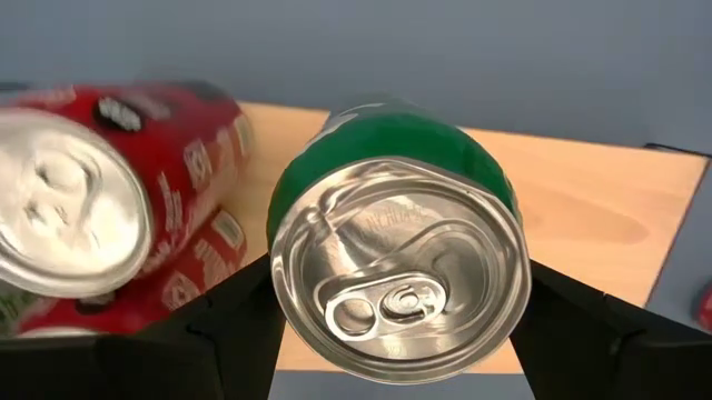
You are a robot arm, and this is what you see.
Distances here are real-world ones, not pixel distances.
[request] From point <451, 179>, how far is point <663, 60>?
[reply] 30.3 centimeters
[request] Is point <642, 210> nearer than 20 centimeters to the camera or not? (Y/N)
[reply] N
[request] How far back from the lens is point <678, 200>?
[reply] 26.1 centimeters
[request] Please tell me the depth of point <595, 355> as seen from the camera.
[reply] 6.6 centimeters
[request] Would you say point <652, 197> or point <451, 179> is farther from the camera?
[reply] point <652, 197>
